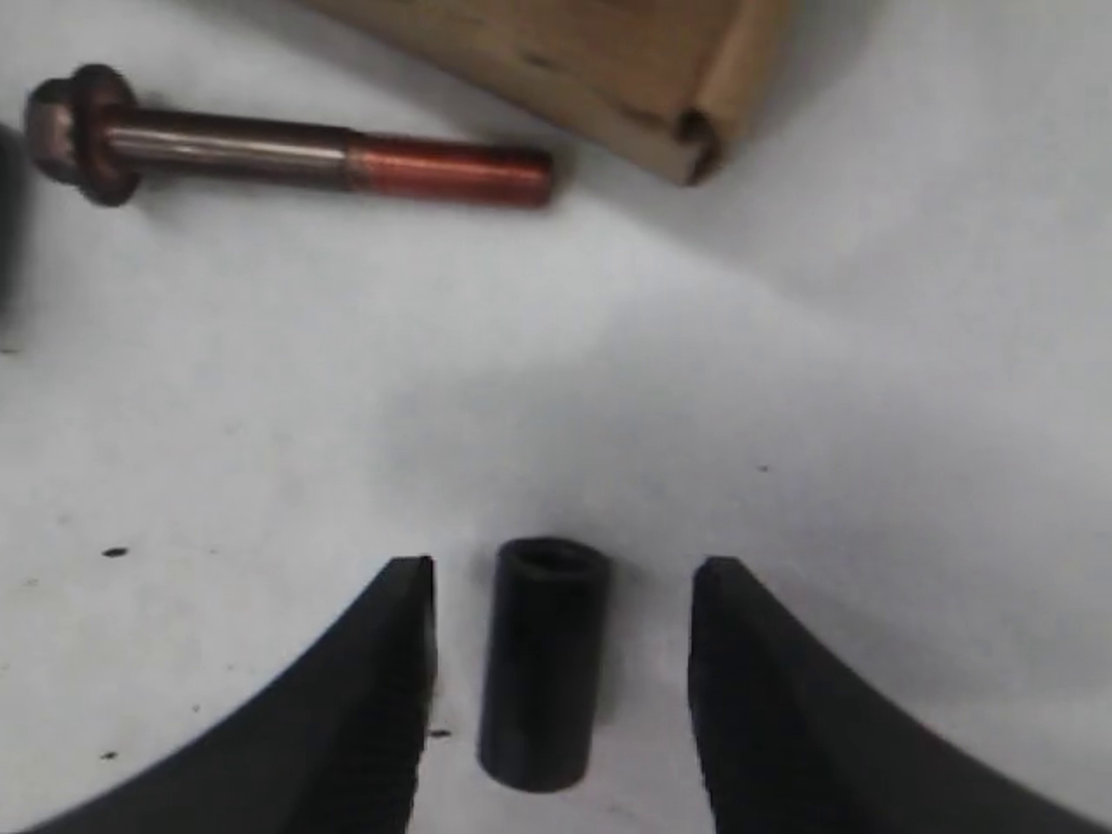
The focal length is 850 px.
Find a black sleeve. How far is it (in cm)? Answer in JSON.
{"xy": [541, 668], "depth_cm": 12.8}
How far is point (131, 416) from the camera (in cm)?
14.3
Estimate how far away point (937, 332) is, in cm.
13.0
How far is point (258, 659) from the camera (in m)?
0.148
